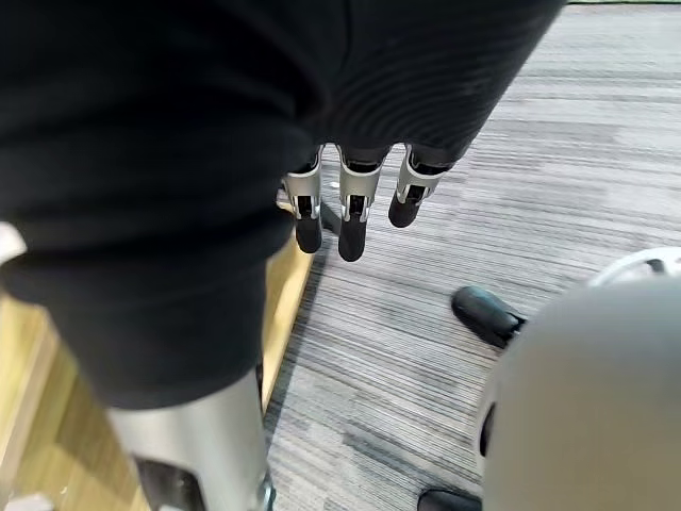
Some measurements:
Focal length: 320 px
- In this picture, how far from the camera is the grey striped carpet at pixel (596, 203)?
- The grey striped carpet at pixel (596, 203) is at a depth of 19.6 inches.
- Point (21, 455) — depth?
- Measured from the camera, point (21, 455) is 9.8 inches away.
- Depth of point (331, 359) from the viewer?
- Point (331, 359) lies at roughly 24.4 inches from the camera.
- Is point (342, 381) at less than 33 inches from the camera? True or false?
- true
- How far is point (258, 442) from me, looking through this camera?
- Point (258, 442) lies at roughly 2.8 inches from the camera.
